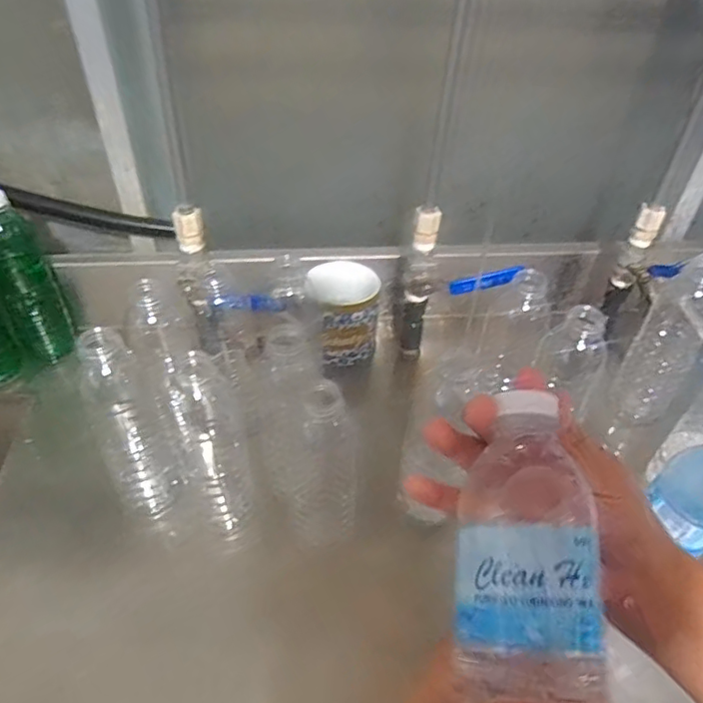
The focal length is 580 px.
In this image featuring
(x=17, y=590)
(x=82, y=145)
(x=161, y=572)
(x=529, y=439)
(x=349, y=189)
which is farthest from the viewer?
(x=349, y=189)

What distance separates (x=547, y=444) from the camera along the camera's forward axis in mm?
265

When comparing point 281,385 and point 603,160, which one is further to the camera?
point 603,160

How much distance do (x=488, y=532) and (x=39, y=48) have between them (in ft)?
2.329

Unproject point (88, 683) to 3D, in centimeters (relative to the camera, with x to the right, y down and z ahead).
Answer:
(-24.3, 30.6, 53.1)

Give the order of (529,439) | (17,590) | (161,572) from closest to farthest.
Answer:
(529,439), (17,590), (161,572)

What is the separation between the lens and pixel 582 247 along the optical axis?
0.739 m

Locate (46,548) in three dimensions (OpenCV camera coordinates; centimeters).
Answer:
(-30.9, 20.0, 58.4)

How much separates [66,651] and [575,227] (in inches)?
32.62

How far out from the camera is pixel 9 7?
618 millimetres

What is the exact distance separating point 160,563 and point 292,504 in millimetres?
211

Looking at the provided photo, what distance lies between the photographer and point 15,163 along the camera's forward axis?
2.394 feet

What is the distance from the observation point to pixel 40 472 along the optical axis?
62.1cm

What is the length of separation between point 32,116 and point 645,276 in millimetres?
747

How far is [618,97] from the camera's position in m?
0.855

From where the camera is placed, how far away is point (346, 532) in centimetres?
52.5

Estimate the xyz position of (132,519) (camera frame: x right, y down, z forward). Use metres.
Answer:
(-0.247, 0.190, 0.650)

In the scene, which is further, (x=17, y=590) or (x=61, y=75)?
(x=61, y=75)

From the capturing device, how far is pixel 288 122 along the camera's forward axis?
0.791 m

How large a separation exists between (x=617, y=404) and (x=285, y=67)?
605mm

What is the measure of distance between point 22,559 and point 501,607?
517 mm

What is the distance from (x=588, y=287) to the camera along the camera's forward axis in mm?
771
